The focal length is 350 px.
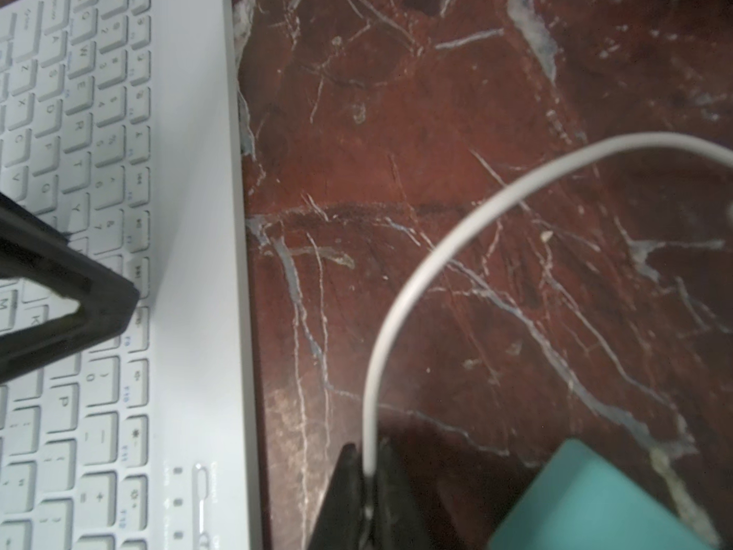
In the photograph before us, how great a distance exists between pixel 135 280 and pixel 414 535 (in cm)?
11.6

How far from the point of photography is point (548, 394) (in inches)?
3.67

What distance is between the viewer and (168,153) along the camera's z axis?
13.1 cm

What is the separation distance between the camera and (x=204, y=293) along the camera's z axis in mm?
118

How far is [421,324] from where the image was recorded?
10.4 cm

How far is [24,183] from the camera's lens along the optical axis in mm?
146

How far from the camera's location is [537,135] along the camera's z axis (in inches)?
4.08

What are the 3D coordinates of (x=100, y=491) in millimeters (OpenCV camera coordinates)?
(-85, 64, 115)

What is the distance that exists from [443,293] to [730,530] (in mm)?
79

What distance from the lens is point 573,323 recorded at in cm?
9.4

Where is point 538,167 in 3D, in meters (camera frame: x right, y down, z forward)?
(0.050, -0.030, 0.102)

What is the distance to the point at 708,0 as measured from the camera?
9.8 centimetres

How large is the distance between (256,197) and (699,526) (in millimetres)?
145

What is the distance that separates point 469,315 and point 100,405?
0.125m

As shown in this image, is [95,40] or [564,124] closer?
[564,124]

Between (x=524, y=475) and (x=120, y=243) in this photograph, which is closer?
(x=524, y=475)

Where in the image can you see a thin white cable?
(632, 141)

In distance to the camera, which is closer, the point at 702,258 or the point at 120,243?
the point at 702,258
